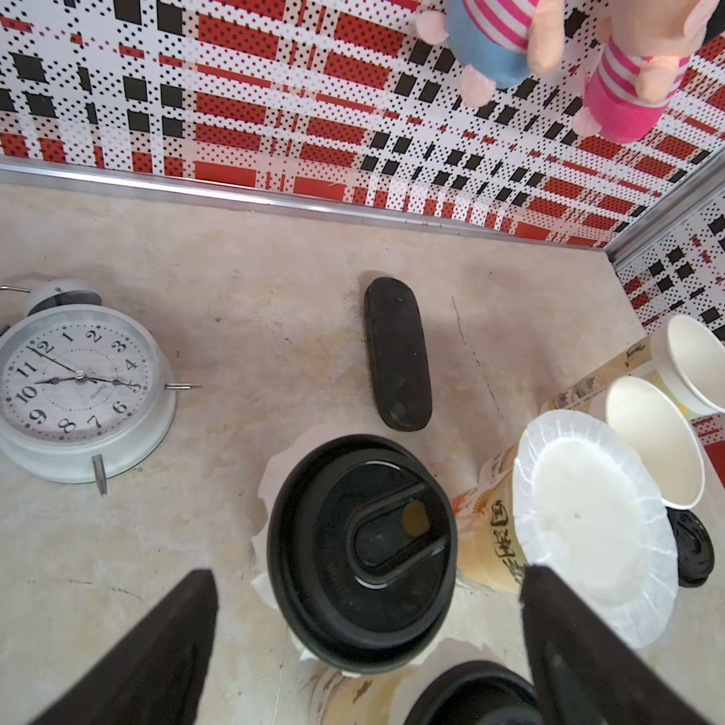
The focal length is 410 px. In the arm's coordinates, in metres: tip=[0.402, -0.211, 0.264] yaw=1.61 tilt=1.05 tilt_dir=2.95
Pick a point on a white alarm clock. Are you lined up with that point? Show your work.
White alarm clock: pixel (78, 389)
Where the gripper would land if lowered straight down: (295, 600)
Offset right in the image ≈ -0.130 m
Offset up in the image ≈ 0.120 m
Image right, in the arm's axes = (cos(yaw), sin(yaw)) = (cos(1.61), sin(1.61)) = (-0.039, 0.999)
Image up, in the arm's axes = (-sin(yaw), cos(yaw)) = (-0.999, -0.039)
Move = offset right * image right + offset up * image up = -0.130 * (-0.039, 0.999) + 0.120 * (-0.999, -0.039) = (-0.115, -0.135) m
New position = tip + move = (0.402, -0.211) + (-0.115, -0.135) = (0.287, -0.346) m
Length of the move = sqrt((-0.115)^2 + (-0.135)^2) = 0.177 m
Lined up (within 0.02 m)? 0.177 >= 0.02, so no
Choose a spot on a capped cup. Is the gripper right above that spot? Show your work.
Capped cup: pixel (363, 551)
Where the gripper would land if lowered straight down: (295, 600)
Offset right in the image ≈ 0.025 m
Offset up in the image ≈ 0.016 m
Image right, in the arm's axes = (cos(yaw), sin(yaw)) = (cos(1.61), sin(1.61)) = (-0.039, 0.999)
Image up, in the arm's axes = (-sin(yaw), cos(yaw)) = (-0.999, -0.039)
Move = offset right * image right + offset up * image up = 0.025 * (-0.039, 0.999) + 0.016 * (-0.999, -0.039) = (-0.017, 0.024) m
New position = tip + move = (0.402, -0.211) + (-0.017, 0.024) = (0.385, -0.187) m
Length of the move = sqrt((-0.017)^2 + 0.024^2) = 0.029 m
Lined up (within 0.02 m)? 0.029 >= 0.02, so no
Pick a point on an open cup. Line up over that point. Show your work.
Open cup: pixel (654, 440)
Where the gripper would land if lowered straight down: (295, 600)
Offset right in the image ≈ 0.286 m
Offset up in the image ≈ 0.107 m
Image right, in the arm's axes = (cos(yaw), sin(yaw)) = (cos(1.61), sin(1.61)) = (-0.039, 0.999)
Image up, in the arm's axes = (-sin(yaw), cos(yaw)) = (-0.999, -0.039)
Move = offset right * image right + offset up * image up = 0.286 * (-0.039, 0.999) + 0.107 * (-0.999, -0.039) = (-0.118, 0.282) m
New position = tip + move = (0.402, -0.211) + (-0.118, 0.282) = (0.284, 0.071) m
Length of the move = sqrt((-0.118)^2 + 0.282^2) = 0.306 m
Lined up before moving (within 0.02 m)? 0.306 >= 0.02, so no
